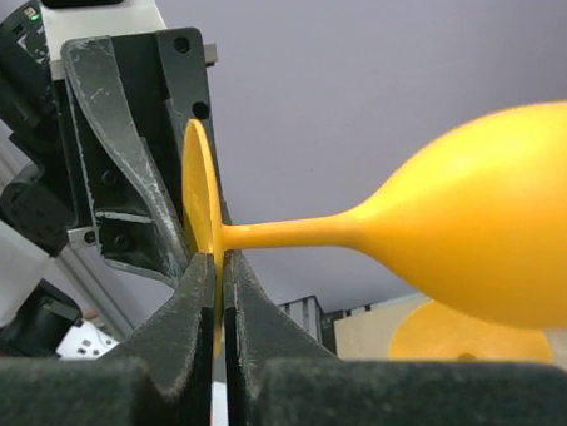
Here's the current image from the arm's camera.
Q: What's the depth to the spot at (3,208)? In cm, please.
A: It's about 35.8 centimeters away.
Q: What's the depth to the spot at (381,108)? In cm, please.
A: It's about 67.3 centimeters away.
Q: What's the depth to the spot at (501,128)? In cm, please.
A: It's about 17.9 centimeters away.
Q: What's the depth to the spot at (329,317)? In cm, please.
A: It's about 83.1 centimeters away.
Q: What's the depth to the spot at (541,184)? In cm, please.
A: It's about 16.5 centimeters away.
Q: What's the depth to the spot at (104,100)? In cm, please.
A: It's about 21.7 centimeters away.
